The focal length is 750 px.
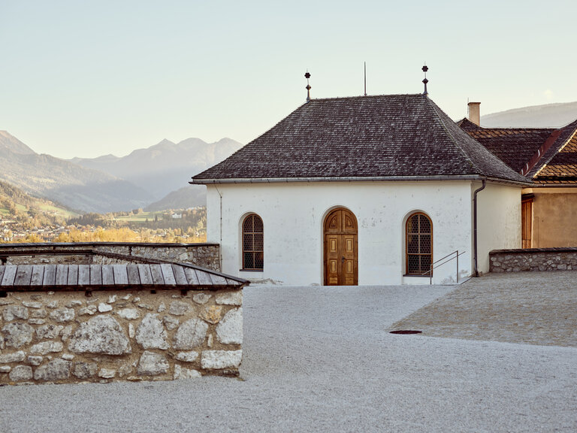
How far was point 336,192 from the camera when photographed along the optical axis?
23.8 m

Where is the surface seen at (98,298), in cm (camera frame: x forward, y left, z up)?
(750, 192, -83)

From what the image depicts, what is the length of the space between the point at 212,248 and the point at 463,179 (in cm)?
844

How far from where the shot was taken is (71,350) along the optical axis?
293 inches

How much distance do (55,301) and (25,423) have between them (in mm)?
1425

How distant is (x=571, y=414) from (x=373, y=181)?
1686 centimetres

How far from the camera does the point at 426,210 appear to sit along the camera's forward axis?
74.8 ft

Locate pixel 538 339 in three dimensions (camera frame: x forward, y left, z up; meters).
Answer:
(11.23, -3.76, -1.85)

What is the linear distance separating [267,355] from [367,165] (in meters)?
15.0

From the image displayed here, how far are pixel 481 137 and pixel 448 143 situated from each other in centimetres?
863

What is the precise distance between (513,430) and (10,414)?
4301mm

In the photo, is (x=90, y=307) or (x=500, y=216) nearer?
(x=90, y=307)

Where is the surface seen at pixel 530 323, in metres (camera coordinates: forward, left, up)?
(12.74, -4.13, -1.83)

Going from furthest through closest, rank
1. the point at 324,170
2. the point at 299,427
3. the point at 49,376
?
the point at 324,170, the point at 49,376, the point at 299,427

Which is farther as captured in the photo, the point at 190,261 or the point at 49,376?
the point at 190,261

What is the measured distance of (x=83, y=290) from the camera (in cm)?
744

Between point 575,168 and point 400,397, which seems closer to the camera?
point 400,397

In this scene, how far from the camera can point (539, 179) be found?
27141mm

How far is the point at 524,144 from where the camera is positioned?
103 ft

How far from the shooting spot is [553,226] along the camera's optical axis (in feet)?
89.0

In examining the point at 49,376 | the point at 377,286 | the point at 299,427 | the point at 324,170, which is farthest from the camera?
the point at 324,170

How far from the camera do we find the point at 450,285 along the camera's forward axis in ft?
67.7

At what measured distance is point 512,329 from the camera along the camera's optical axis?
12211 millimetres
